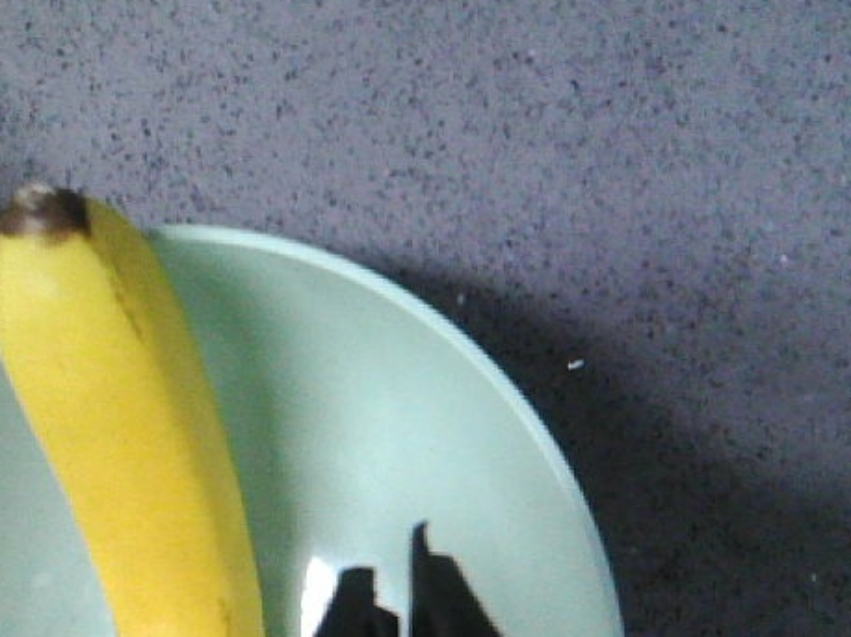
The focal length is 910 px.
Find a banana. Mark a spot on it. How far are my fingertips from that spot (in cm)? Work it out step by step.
Where the fingertips would meet: at (405, 632), depth ≈ 11.7 cm
Banana: at (97, 348), depth ≈ 18.5 cm
Ahead = object depth − fingertip depth = 18.5 − 11.7 = 6.8 cm
Right of the fingertips ≈ -6.0 cm
Down from the fingertips ≈ -3.9 cm
Total distance = √(ahead² + right² + down²) = √(6.8² + (-6.0)² + (-3.9)²) = 9.9 cm
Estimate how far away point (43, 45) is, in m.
0.322
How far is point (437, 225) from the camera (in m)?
0.298
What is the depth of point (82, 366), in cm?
18.6
